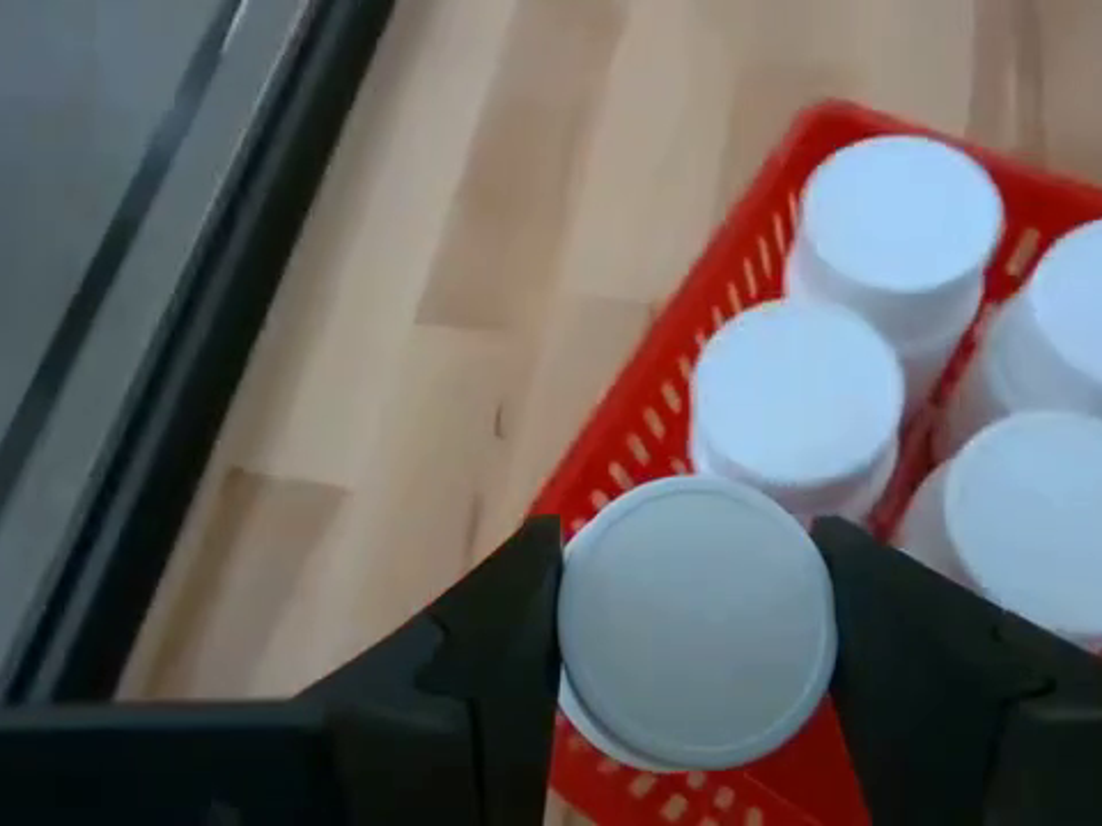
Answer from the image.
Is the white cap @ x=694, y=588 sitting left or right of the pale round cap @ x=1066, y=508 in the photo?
left
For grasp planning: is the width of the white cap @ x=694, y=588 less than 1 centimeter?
no
